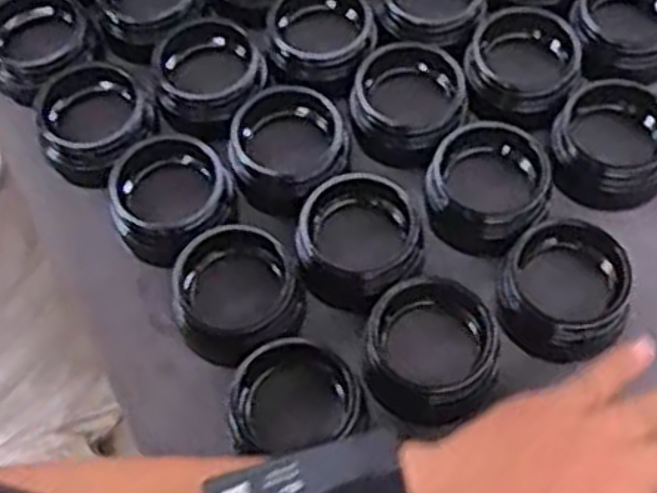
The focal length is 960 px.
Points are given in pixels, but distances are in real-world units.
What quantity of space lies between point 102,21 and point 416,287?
10.75 inches

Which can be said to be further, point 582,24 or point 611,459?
point 582,24

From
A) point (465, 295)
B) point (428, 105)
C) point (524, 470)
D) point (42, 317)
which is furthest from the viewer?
point (42, 317)

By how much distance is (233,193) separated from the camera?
513mm

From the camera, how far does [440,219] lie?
52.6 cm

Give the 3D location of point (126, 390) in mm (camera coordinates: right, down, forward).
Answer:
(-103, 73, 489)

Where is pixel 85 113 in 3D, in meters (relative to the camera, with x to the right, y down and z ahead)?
(-0.142, -0.078, 0.561)

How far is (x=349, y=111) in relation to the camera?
561 mm

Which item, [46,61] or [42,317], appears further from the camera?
[42,317]

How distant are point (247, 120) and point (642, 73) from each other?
0.231 meters

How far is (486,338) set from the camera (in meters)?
0.465

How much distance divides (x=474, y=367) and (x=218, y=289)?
0.138 metres

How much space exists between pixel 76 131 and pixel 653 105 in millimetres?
325

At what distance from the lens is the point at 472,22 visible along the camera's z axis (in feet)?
1.842

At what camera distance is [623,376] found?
1.347 feet

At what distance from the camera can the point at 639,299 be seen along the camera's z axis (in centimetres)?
48.7

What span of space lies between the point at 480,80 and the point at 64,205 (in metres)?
0.254

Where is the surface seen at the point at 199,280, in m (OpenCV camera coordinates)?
(-0.066, 0.017, 0.493)

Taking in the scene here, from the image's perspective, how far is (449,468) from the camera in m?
0.369

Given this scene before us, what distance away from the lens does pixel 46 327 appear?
3.702 feet

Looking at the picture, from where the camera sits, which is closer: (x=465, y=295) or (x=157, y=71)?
(x=465, y=295)

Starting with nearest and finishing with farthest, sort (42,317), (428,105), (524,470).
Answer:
(524,470)
(428,105)
(42,317)

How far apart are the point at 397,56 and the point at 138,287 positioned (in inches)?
7.55
